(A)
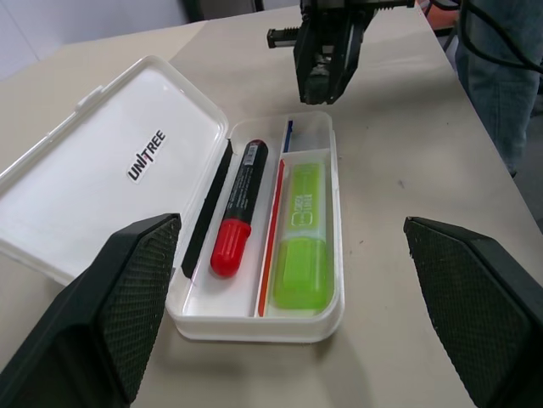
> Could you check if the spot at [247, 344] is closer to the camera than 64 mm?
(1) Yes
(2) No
2
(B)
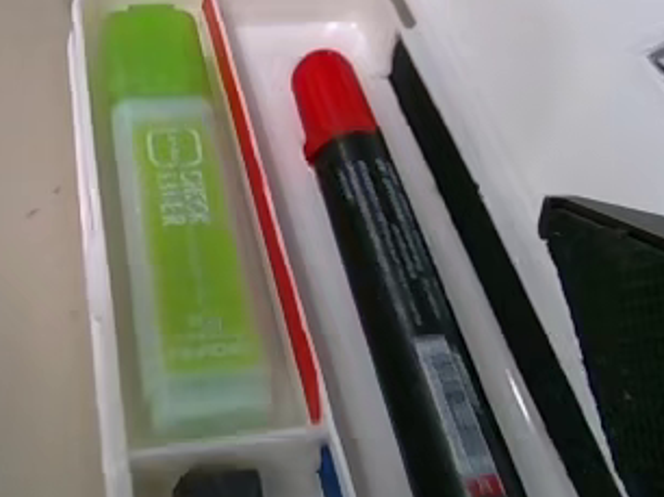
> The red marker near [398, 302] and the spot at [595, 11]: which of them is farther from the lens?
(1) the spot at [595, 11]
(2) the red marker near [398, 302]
1
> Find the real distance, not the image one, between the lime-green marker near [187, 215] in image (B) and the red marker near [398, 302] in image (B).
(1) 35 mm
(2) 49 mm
2
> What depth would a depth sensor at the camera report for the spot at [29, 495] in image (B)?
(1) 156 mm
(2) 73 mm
1
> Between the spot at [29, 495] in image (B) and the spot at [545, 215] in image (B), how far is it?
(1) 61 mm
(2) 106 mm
2
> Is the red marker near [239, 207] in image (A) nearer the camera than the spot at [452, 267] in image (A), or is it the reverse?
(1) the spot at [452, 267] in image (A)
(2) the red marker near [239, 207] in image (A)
1
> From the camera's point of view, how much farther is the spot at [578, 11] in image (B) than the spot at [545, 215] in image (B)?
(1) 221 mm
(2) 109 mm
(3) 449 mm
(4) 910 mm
2
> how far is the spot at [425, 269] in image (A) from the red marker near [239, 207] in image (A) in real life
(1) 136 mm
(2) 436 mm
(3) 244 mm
1
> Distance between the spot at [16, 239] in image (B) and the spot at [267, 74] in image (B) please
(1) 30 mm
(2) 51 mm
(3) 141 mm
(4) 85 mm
4
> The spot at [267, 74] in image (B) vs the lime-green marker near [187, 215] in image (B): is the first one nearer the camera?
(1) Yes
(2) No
2
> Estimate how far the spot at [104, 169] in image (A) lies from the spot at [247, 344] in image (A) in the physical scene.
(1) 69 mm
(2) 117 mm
2
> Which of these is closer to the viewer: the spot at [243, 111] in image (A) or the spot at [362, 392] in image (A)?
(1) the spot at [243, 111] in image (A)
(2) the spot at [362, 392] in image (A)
2
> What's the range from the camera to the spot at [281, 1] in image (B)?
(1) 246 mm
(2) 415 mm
1
